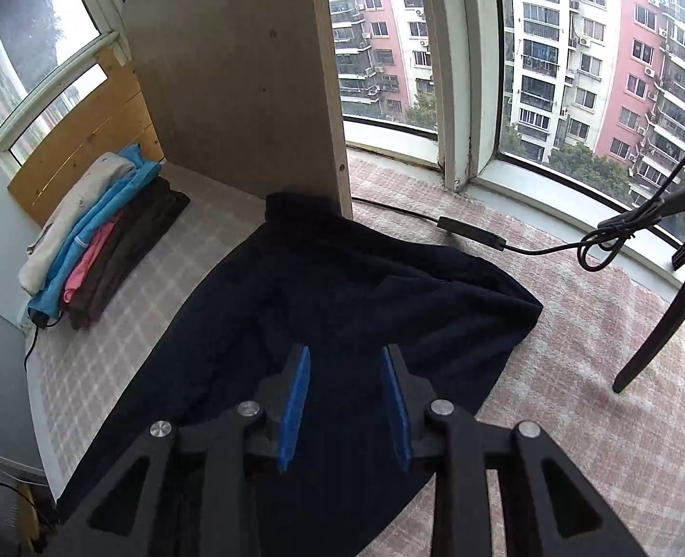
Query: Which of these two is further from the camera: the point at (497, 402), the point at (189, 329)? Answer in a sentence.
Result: The point at (189, 329), it's more distant.
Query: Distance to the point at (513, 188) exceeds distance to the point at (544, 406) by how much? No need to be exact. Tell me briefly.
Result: Estimated 0.10 meters.
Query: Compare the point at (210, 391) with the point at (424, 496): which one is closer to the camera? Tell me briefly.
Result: Looks like the point at (424, 496).
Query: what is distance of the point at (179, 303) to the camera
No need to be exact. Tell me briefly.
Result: Approximately 0.33 meters.
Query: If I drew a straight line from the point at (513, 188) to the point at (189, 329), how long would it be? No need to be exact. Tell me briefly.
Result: Best guess: 0.37 meters.
